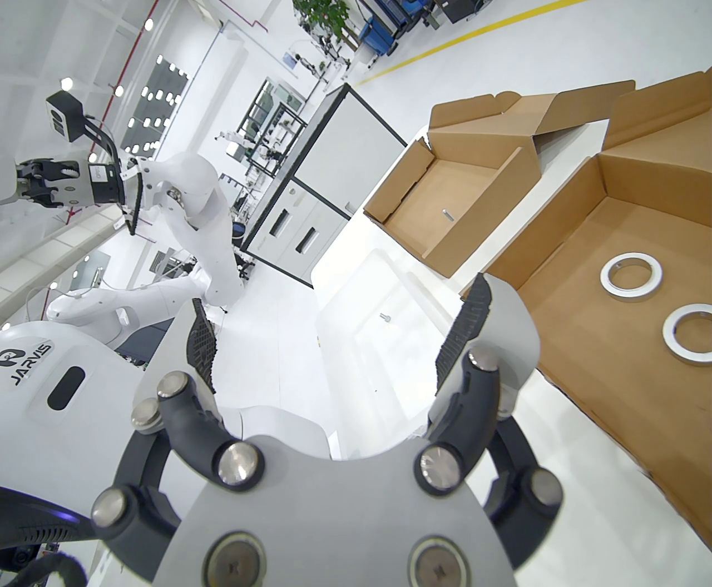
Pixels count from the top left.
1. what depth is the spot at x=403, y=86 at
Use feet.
10.5 feet
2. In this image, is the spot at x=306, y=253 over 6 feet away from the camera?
No
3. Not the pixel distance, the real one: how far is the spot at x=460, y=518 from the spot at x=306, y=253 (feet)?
4.0 feet
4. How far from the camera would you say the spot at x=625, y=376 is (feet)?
0.7 feet
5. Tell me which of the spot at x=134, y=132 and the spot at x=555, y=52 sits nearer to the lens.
The spot at x=555, y=52
